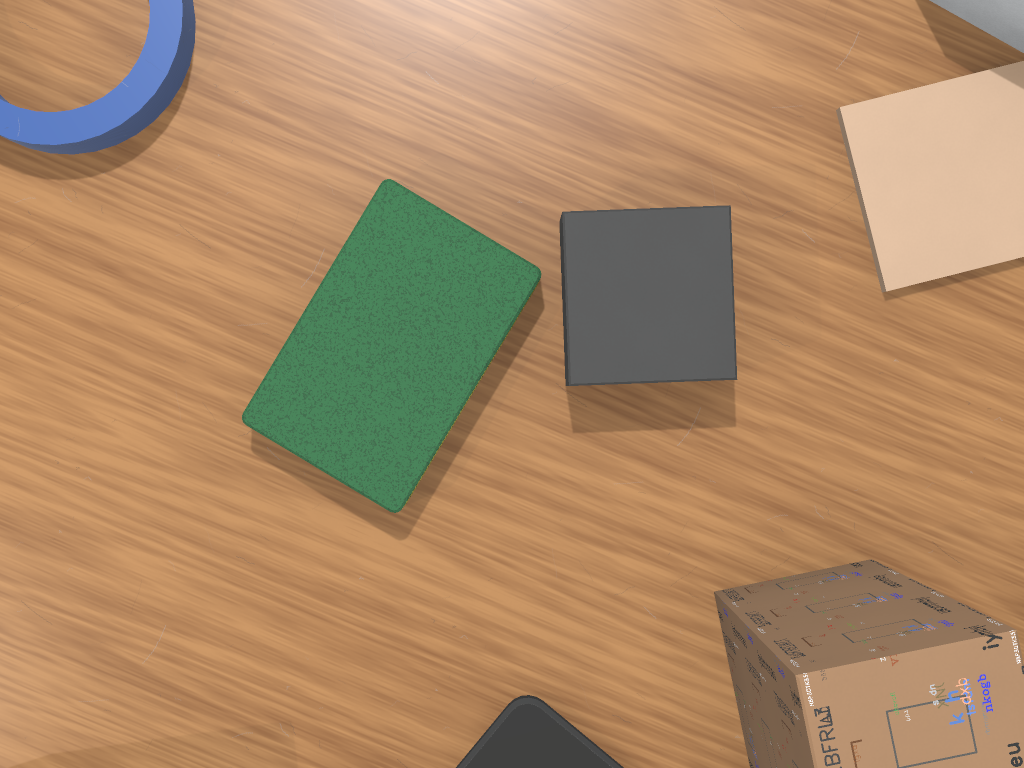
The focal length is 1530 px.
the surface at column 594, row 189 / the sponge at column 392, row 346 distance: 4.0 inches
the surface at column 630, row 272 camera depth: 22.4 inches
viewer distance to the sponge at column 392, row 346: 22.9 inches
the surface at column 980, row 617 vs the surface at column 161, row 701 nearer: the surface at column 980, row 617
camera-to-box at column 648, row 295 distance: 22.4 inches
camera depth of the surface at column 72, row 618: 23.8 inches
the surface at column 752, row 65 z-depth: 23.8 inches
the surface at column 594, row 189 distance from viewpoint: 23.8 inches
